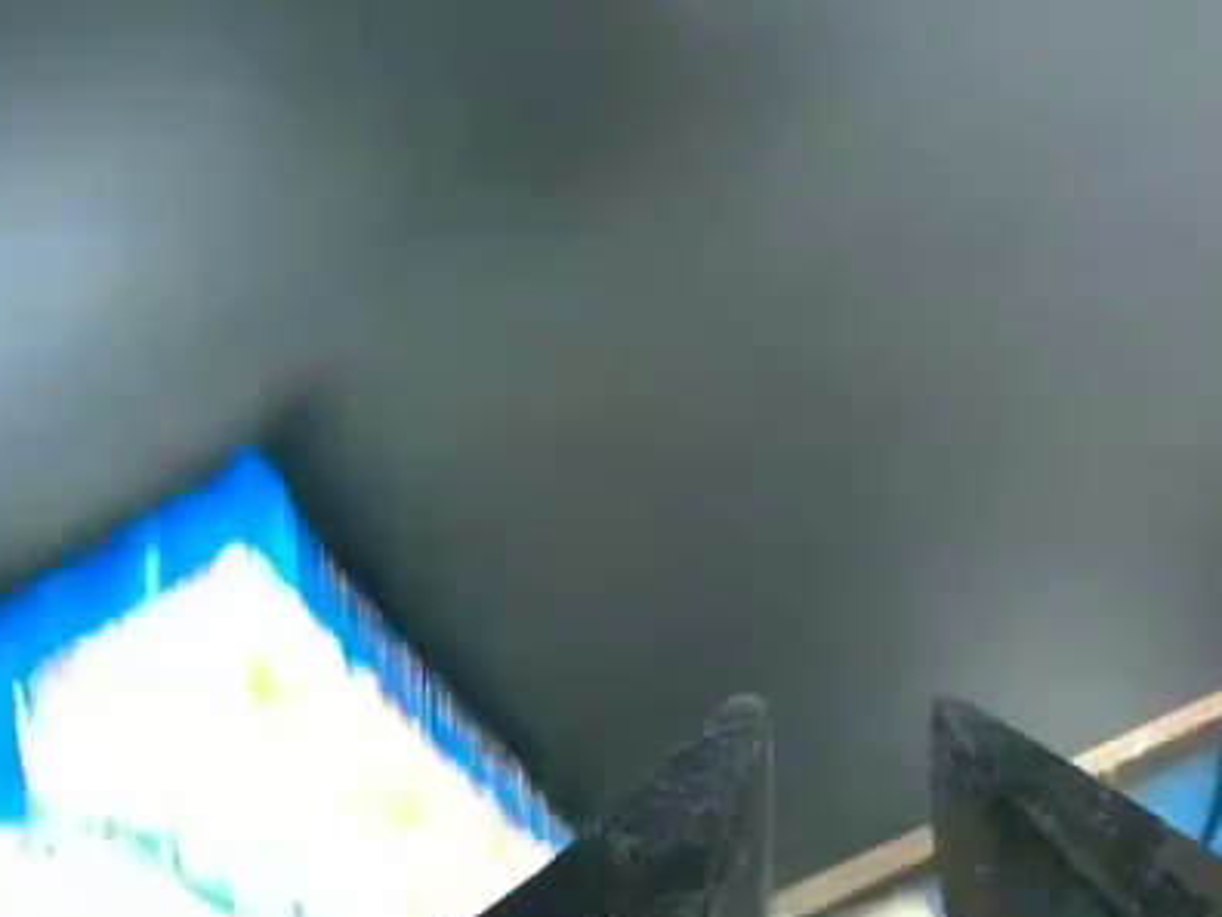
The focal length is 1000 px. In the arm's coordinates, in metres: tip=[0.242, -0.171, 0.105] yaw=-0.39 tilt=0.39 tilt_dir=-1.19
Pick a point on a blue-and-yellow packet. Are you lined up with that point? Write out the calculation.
Blue-and-yellow packet: at (168, 742)
Where the gripper would land: (662, 349)
Offset right in the picture ≈ -0.102 m
Offset up in the picture ≈ -0.053 m
Picture right, in the arm's axes = (cos(yaw), sin(yaw)) = (cos(-0.39), sin(-0.39)) = (0.925, -0.380)
Picture up, in the arm's axes = (-sin(yaw), cos(yaw)) = (0.380, 0.925)
Move = offset right × picture right + offset up × picture up = -0.102 × (0.925, -0.380) + (-0.053) × (0.380, 0.925) = (-0.114, -0.010) m
New position = tip + move = (0.242, -0.171) + (-0.114, -0.010) = (0.128, -0.181) m
Distance to move = √((-0.114)² + (-0.010)²) = 0.114 m
Lined up (within 0.02 m)? 0.114 ≥ 0.02, so no
